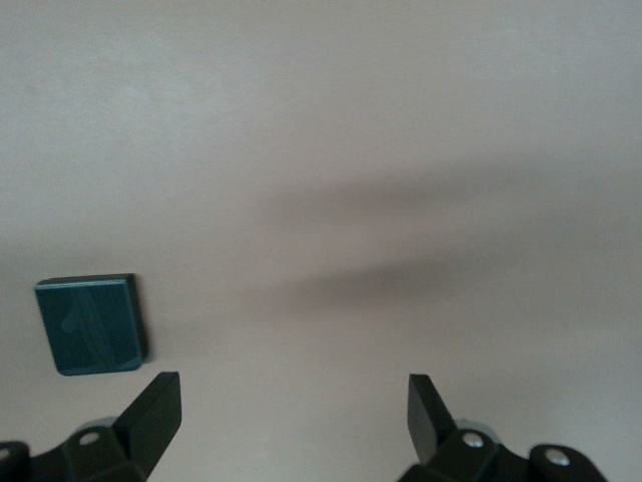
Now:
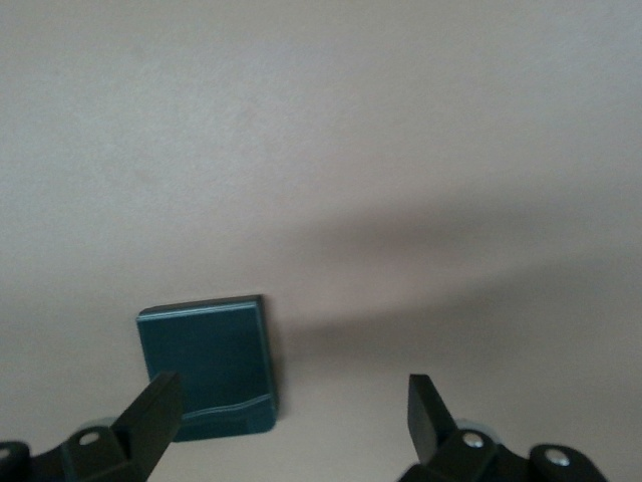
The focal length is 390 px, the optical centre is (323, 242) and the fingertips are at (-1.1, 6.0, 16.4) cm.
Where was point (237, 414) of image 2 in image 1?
[115, 359]
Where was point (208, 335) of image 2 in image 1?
[89, 302]
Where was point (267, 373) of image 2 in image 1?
[135, 332]
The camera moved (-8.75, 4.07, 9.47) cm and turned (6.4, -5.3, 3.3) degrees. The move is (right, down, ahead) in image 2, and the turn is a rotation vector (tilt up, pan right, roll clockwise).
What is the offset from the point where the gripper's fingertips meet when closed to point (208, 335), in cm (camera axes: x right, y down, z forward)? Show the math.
In image 1: (89, 302)
Lens distortion: small
Without the rotation = (89, 302) rotated by (-6.4, 5.3, -3.3) degrees = (135, 356)
Shift in x = 135 - 208 = -73 px
Pixels from centre = 135 - 323 = -188 px
Depth = (focal length · move right - pixels from centre · move ahead) / shift = (390 · (-8.75) - (-188) · 9.47) / (-73) = (-3412.5 - (-1780.36)) / (-73) = -1632.14 / (-73) = 22.4 cm
Right of the camera = (x - centre x) · depth / focal length = (208 - 323) · 22.4 / 390 = -6.6 cm
Down from the camera = (y - centre y) · depth / focal length = (335 - 242) · 22.4 / 390 = 5.3 cm
Offset = (right, down, depth) - fingertips = (-6.6, 5.3, 22.4) - (-1.1, 6.0, 16.4) = (-5.5, -0.7, 6.0) cm
Between the fingers? no
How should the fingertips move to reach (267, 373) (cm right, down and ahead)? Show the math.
In image 1: (135, 332)
Lens distortion: small
Without the rotation = (135, 332) rotated by (-6.4, 5.3, -3.3) degrees = (179, 385)
Shift in x = 179 - 267 = -88 px
Pixels from centre = 179 - 323 = -144 px
Depth = (focal length · move right - pixels from centre · move ahead) / shift = (390 · (-8.75) - (-144) · 9.47) / (-88) = (-3412.5 - (-1363.68)) / (-88) = -2048.82 / (-88) = 23.3 cm
Right of the camera = (x - centre x) · depth / focal length = (267 - 323) · 23.3 / 390 = -3.3 cm
Down from the camera = (y - centre y) · depth / focal length = (373 - 242) · 23.3 / 390 = 7.8 cm
Offset = (right, down, depth) - fingertips = (-3.3, 7.8, 23.3) - (-1.1, 6.0, 16.4) = (-2.2, 1.8, 6.9) cm
Between the fingers? no
